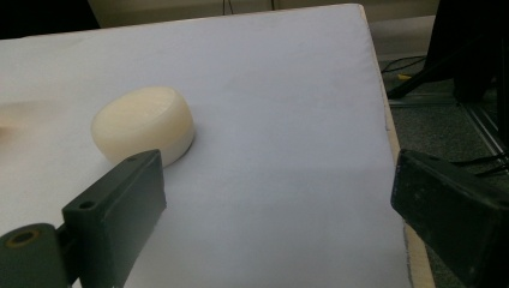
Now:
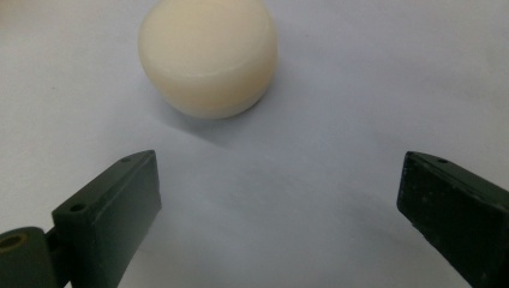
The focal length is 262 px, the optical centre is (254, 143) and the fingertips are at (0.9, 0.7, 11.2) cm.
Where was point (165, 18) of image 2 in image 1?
[108, 110]
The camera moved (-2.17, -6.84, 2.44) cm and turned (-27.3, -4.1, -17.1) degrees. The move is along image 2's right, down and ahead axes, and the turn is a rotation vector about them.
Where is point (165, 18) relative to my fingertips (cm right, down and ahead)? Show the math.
Match in image 1: (108, 110)
Lens distortion: small
With the camera's turn undone = (108, 110) rotated by (27.3, 4.1, 17.1) degrees = (140, -83)
Disparity in y = -83 - 18 = -101 px
Pixels from centre = -83 - 143 = -226 px
Depth = (focal length * move down - pixels from centre * move ahead) / disparity = (262 * (-6.84) - (-226) * 2.44) / (-101) = (-1792.08 - (-551.44)) / (-101) = -1240.64 / (-101) = 12.3 cm
Right of the camera = (x - centre x) * depth / focal length = (165 - 254) * 12.3 / 262 = -4.2 cm
Down from the camera = (y - centre y) * depth / focal length = (18 - 143) * 12.3 / 262 = -5.9 cm
Offset = (right, down, depth) - fingertips = (-4.2, -5.9, 12.3) - (0.9, 0.7, 11.2) = (-5.1, -6.6, 1.1) cm
Between the fingers? no
